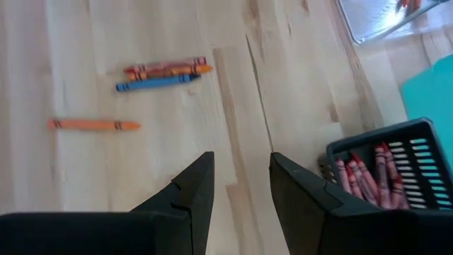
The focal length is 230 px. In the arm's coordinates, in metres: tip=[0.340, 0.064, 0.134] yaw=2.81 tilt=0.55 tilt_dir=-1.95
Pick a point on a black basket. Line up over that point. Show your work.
Black basket: pixel (409, 137)
Spot straight below the gripper: (230, 167)
Error right in the picture: about 0.184 m
Error up in the picture: about 0.030 m
Picture right, in the arm's axes = (cos(yaw), sin(yaw)) = (cos(2.81), sin(2.81)) = (-0.946, 0.326)
Picture up, in the arm's axes = (-sin(yaw), cos(yaw)) = (-0.326, -0.946)
Move = error right * picture right + error up * picture up = 0.184 * (-0.946, 0.326) + 0.030 * (-0.326, -0.946) = (-0.184, 0.032) m
Target = tip + move = (0.340, 0.064) + (-0.184, 0.032) = (0.156, 0.096) m
Distance to move = sqrt((-0.184)^2 + 0.032^2) = 0.187 m
Already lined up (within 0.02 m)? 0.187 >= 0.02, so no
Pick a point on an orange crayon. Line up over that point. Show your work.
Orange crayon: pixel (79, 124)
Spot straight below the gripper: (230, 167)
Error right in the picture: about -0.158 m
Error up in the picture: about 0.044 m
Picture right, in the arm's axes = (cos(yaw), sin(yaw)) = (cos(2.81), sin(2.81)) = (-0.946, 0.326)
Picture up, in the arm's axes = (-sin(yaw), cos(yaw)) = (-0.326, -0.946)
Move = error right * picture right + error up * picture up = -0.158 * (-0.946, 0.326) + 0.044 * (-0.326, -0.946) = (0.135, -0.093) m
Target = tip + move = (0.340, 0.064) + (0.135, -0.093) = (0.475, -0.029) m
Distance to move = sqrt(0.135^2 + (-0.093)^2) = 0.164 m
Already lined up (within 0.02 m)? 0.164 >= 0.02, so no
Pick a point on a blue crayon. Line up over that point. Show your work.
Blue crayon: pixel (153, 83)
Spot straight below the gripper: (230, 167)
Error right in the picture: about -0.084 m
Error up in the picture: about 0.090 m
Picture right, in the arm's axes = (cos(yaw), sin(yaw)) = (cos(2.81), sin(2.81)) = (-0.946, 0.326)
Picture up, in the arm's axes = (-sin(yaw), cos(yaw)) = (-0.326, -0.946)
Move = error right * picture right + error up * picture up = -0.084 * (-0.946, 0.326) + 0.090 * (-0.326, -0.946) = (0.050, -0.113) m
Target = tip + move = (0.340, 0.064) + (0.050, -0.113) = (0.390, -0.049) m
Distance to move = sqrt(0.050^2 + (-0.113)^2) = 0.124 m
Already lined up (within 0.02 m)? 0.124 >= 0.02, so no
